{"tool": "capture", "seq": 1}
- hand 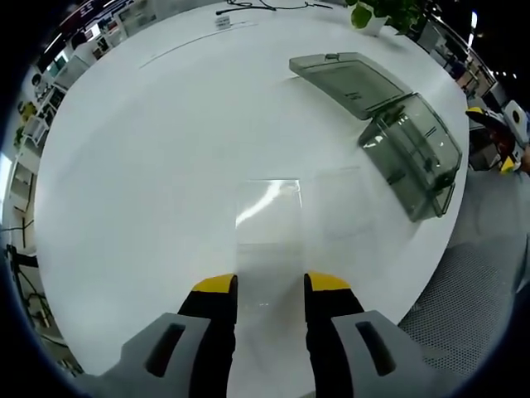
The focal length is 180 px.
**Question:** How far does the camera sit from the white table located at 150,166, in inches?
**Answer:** Approximately 5.8 in

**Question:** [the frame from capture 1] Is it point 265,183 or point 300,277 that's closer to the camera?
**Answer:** Point 300,277

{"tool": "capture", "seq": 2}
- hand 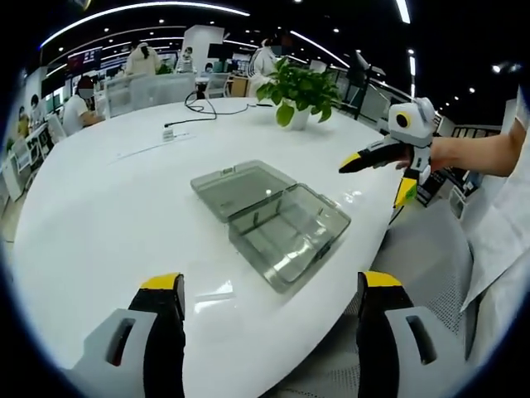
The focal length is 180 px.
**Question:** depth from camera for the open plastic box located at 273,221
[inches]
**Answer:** Approximately 11.7 in

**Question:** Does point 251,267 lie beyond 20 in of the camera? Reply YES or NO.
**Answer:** NO

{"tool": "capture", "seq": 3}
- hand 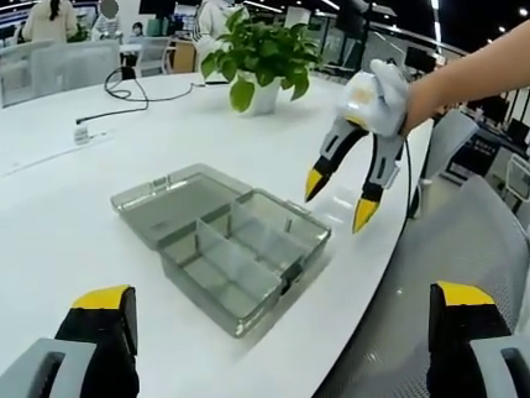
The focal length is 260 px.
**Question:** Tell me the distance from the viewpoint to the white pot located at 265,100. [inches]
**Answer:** Approximately 29.2 in

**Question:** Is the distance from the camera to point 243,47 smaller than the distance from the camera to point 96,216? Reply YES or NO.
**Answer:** NO

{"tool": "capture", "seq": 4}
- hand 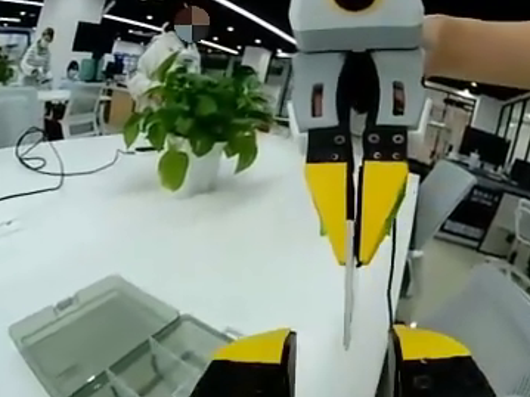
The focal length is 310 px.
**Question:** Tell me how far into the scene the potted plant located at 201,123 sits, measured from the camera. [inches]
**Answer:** Approximately 26.1 in

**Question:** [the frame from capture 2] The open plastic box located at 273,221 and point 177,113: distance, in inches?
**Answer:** Approximately 29.3 in

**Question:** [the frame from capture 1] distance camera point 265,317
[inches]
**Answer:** Approximately 4.6 in

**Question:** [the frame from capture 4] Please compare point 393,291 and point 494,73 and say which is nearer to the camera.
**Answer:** Point 494,73

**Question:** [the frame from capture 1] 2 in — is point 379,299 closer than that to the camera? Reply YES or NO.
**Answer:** NO

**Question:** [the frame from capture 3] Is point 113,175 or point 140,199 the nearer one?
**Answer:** Point 140,199

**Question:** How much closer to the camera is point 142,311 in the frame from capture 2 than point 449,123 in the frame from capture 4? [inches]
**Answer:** 190.6 in

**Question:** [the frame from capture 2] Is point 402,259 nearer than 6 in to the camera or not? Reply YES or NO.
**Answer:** NO

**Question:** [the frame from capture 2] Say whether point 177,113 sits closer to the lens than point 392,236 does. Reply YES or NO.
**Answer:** NO

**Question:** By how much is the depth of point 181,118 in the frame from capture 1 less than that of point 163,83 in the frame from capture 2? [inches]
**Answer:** 25.2 in

